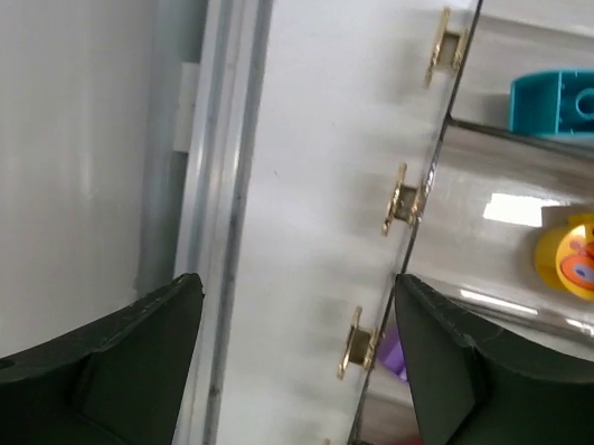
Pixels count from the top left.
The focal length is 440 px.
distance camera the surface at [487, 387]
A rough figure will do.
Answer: Around 3 inches
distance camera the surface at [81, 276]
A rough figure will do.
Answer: Around 12 inches
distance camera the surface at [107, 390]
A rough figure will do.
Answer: Around 3 inches
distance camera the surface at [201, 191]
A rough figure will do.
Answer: Around 11 inches
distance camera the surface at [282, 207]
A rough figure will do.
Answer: Around 11 inches
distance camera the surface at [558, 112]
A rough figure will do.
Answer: Around 8 inches
